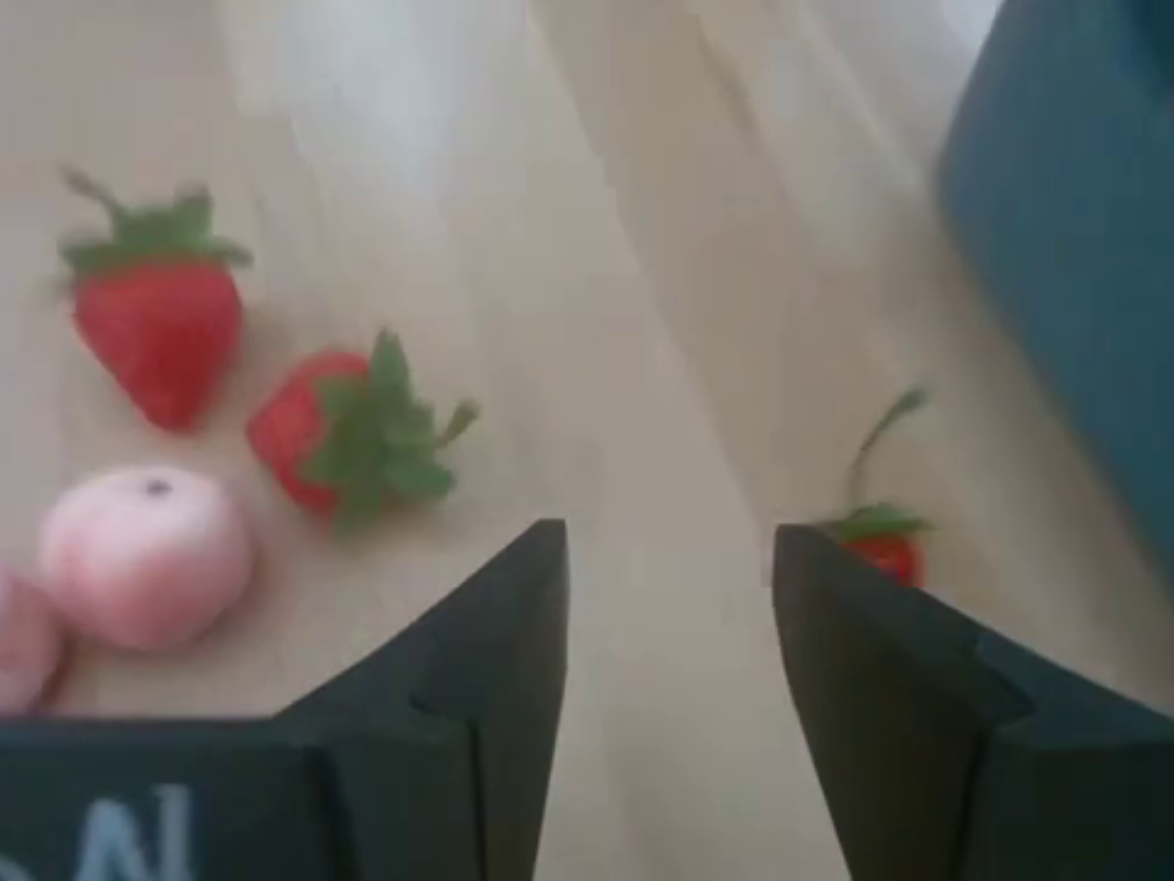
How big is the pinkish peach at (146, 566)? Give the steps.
True span ≈ 3.2 cm
Edges: (146, 468), (146, 649)
Apparent span = 649 - 468 = 181 px
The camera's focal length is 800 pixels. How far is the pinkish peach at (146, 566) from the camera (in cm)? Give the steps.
Distance from the camera = focal length * true span / apparent span = 800 * 3.2 / 181 = 14.1 cm
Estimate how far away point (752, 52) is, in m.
0.252
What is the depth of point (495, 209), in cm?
21.0
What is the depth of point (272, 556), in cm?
16.1
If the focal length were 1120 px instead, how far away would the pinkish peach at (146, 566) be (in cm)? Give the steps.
Distance from the camera = focal length * true span / apparent span = 1120 * 3.2 / 181 = 19.8 cm
